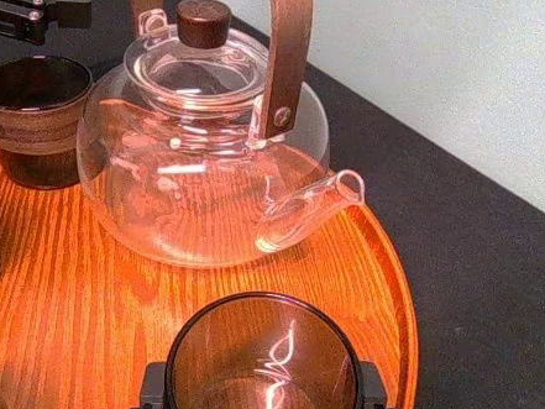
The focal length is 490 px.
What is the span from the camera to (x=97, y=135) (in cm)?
25.2

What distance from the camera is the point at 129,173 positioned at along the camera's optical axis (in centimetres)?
24.2

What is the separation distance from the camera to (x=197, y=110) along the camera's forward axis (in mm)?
229

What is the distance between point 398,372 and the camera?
0.233 metres

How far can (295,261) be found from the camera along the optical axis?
11.14 inches

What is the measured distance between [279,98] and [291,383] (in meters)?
0.121

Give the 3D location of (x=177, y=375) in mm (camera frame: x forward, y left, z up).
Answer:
(170, 34, -61)

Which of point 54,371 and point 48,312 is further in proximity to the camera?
point 48,312

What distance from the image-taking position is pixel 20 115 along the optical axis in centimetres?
26.9

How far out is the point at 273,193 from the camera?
237 mm

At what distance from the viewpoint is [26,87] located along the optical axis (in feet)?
1.030

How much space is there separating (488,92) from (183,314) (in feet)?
0.867

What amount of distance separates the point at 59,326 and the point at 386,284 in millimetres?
175

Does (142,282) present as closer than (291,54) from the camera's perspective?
No

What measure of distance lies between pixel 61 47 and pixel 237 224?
0.336 metres

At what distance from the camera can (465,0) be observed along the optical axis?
34.8cm

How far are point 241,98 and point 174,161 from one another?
4.3 centimetres

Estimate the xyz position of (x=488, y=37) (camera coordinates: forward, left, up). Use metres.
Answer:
(0.344, -0.146, 0.113)

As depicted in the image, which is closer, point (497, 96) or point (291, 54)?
point (291, 54)

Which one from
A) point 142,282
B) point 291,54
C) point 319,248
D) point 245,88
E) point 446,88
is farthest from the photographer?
point 446,88

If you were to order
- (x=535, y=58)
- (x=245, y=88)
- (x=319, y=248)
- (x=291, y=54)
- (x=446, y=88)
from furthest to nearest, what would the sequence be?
1. (x=446, y=88)
2. (x=535, y=58)
3. (x=319, y=248)
4. (x=245, y=88)
5. (x=291, y=54)

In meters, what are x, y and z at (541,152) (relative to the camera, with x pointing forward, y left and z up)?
(0.342, -0.182, 0.035)

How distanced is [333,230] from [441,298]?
0.244ft
